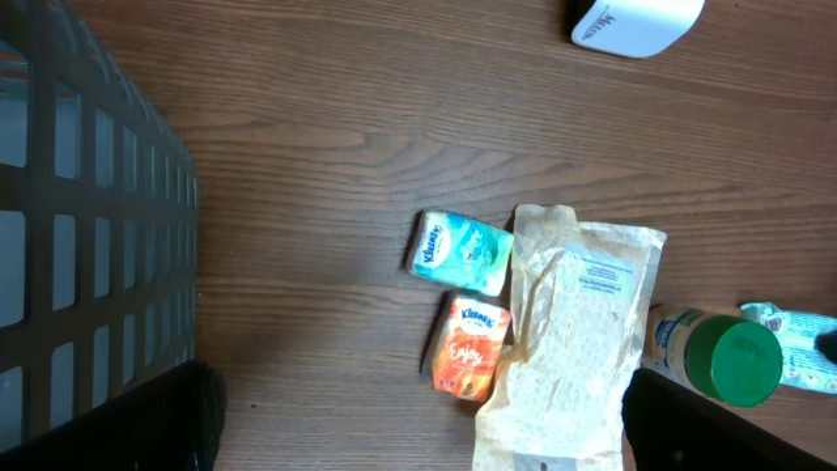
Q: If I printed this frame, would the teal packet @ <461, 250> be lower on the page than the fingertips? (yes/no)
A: No.
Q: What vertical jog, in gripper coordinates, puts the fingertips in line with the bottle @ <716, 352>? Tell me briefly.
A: You'd move 5.6 inches down.
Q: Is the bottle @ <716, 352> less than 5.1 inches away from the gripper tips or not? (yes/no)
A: no
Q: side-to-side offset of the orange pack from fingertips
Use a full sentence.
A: The arm's lateral step to align the jaws with the orange pack is 1.4 inches to the right.
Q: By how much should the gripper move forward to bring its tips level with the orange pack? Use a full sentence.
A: Looking down the gripper's axis, the fingertips are behind the orange pack by 7.5 inches.
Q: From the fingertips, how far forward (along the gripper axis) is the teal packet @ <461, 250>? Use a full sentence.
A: The teal packet @ <461, 250> lies ahead of the gripper tips, along the gripper axis, by 8.6 inches.
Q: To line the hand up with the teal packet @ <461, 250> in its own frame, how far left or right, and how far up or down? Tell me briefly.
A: Shift 1.2 inches to the right and 3.2 inches down.
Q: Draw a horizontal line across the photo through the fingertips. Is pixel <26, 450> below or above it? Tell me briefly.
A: Pixel <26, 450> appears below the fingertips in the photo.
